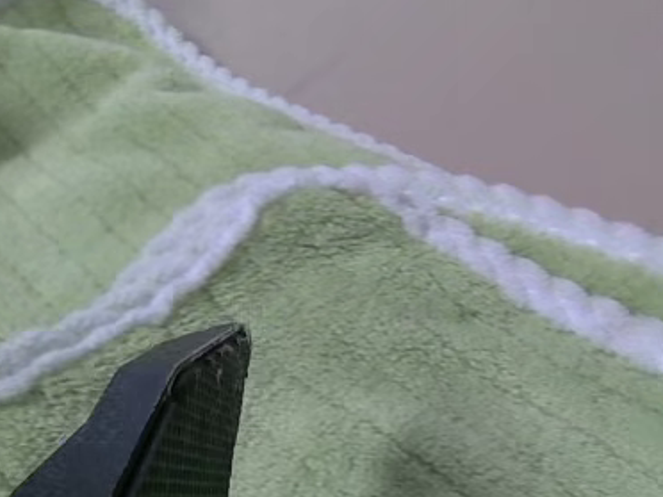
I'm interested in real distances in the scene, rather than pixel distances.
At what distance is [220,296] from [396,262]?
3.8cm

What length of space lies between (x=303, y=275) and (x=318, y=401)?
31 millimetres

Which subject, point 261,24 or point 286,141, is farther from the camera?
point 261,24

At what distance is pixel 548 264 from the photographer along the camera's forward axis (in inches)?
6.03

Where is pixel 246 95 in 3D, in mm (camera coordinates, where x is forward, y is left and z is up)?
(222, 25, 46)

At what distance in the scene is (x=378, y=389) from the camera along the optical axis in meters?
0.132

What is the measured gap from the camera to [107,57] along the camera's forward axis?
0.234m

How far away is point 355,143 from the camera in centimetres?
19.9

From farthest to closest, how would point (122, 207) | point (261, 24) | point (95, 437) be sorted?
point (261, 24), point (122, 207), point (95, 437)

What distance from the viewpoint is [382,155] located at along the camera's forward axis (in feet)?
0.627

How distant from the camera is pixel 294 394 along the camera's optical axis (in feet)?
0.437

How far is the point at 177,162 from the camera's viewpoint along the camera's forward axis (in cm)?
19.1

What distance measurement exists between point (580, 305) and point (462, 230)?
0.032m

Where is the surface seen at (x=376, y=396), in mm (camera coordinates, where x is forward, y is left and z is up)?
(131, -9, -28)

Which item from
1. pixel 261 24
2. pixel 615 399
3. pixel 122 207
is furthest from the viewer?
pixel 261 24

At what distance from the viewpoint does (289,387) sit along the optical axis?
13.4 cm

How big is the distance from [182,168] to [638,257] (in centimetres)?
11.5

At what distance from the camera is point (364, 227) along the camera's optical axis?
159 mm

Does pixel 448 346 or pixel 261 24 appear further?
pixel 261 24

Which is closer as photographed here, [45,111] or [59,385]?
[59,385]

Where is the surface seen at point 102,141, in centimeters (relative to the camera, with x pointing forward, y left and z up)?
(20.4, 6.3, 2.9)

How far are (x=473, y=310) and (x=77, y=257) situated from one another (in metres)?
0.094
